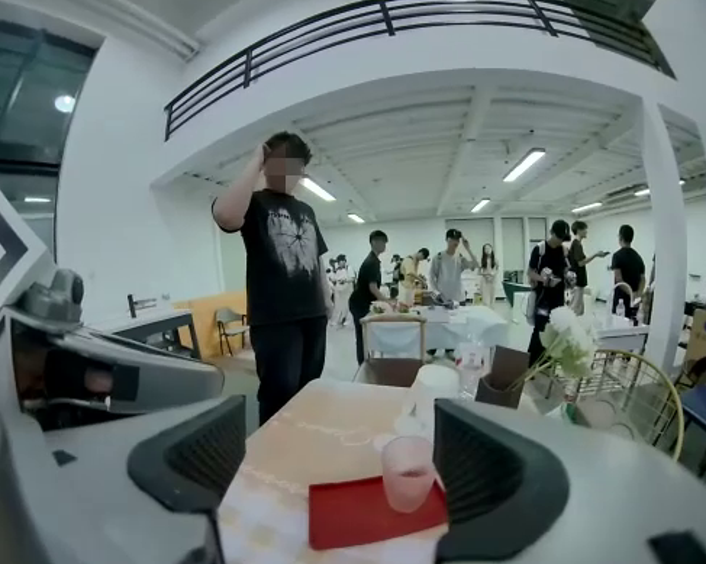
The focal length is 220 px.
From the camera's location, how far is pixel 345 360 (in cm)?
270.2

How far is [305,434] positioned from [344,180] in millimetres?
3578

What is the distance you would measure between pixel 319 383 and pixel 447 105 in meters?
2.622

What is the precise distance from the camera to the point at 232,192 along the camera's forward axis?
0.630 meters

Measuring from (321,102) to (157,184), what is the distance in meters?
2.340

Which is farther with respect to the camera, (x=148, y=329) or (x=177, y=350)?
(x=177, y=350)

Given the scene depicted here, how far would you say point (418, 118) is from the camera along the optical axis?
203.5cm

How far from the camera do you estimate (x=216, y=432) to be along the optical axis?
5.8cm

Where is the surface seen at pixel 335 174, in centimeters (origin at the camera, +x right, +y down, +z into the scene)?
(-25.2, -165.3, 318.0)

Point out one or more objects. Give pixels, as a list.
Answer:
- flat red tray (366, 512)
- pale pink see-through cup (409, 473)

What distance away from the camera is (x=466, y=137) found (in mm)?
2170

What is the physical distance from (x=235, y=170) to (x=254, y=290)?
2811mm

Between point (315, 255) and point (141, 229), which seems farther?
point (141, 229)

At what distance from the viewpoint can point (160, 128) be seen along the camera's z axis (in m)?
1.956

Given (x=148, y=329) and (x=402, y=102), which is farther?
(x=402, y=102)

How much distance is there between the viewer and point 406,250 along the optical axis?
5.023 metres

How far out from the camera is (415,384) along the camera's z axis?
45.6 cm

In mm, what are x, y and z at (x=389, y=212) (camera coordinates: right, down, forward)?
(817, -1553, 4777)
